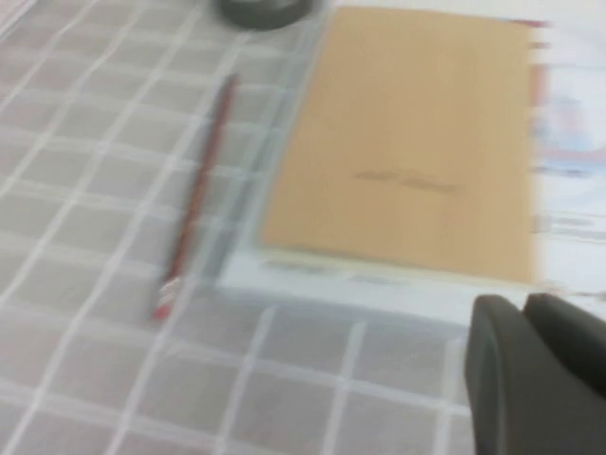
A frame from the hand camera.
direct distance the notebook at [406, 142]–the point at [457, 277]: 9 cm
direct distance the point at [52, 37]–the point at [347, 431]: 39 cm
direct distance the point at [345, 74]–the point at [543, 37]: 15 cm
direct distance the point at [242, 291]–the point at [358, 184]: 9 cm
the notebook at [406, 142] depth estimate: 33 cm
